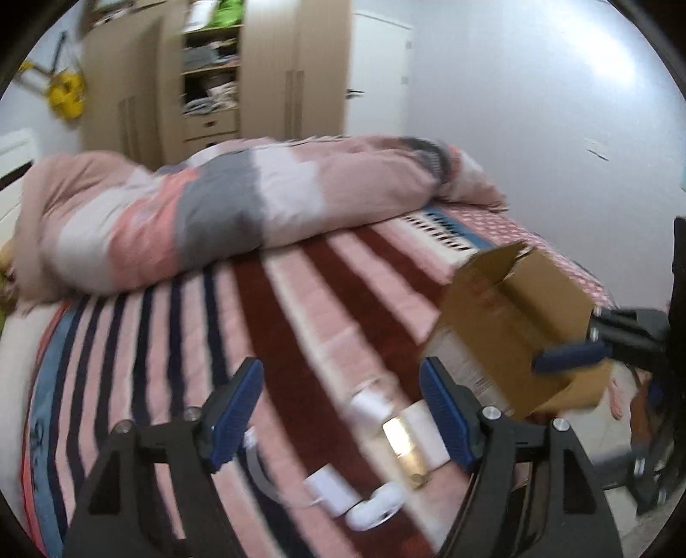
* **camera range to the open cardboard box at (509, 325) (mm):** 183
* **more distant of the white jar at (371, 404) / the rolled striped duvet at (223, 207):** rolled striped duvet
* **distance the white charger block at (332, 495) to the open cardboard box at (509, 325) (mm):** 233
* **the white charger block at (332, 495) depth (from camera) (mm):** 207
